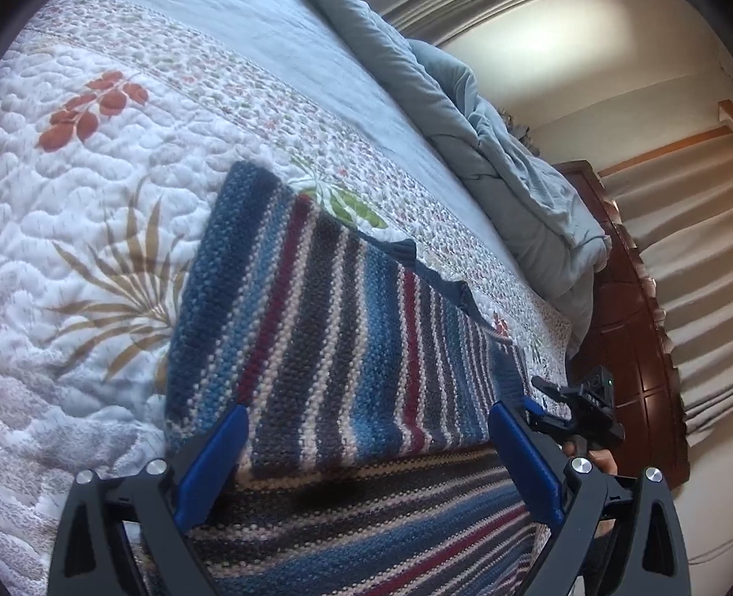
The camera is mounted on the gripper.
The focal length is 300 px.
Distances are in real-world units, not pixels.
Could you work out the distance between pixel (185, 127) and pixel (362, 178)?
Roughly 222 millimetres in a straight line.
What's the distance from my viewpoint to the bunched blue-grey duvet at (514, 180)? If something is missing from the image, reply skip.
Maybe 694 millimetres.
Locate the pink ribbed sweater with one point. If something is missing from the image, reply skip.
skip
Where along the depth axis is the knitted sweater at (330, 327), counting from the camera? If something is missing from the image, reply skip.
Somewhere near 163 millimetres.
